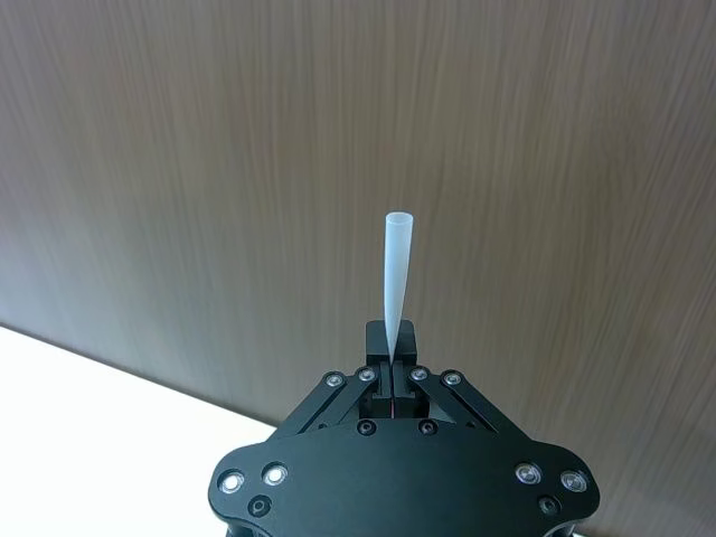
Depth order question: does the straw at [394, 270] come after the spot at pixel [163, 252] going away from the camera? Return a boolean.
False
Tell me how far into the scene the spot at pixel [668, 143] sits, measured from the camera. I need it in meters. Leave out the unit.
0.210
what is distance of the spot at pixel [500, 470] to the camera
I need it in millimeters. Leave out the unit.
110
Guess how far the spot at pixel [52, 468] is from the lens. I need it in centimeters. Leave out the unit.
42.3
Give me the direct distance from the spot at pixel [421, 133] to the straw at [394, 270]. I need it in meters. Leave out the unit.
0.127
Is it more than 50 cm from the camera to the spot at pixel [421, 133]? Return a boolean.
False
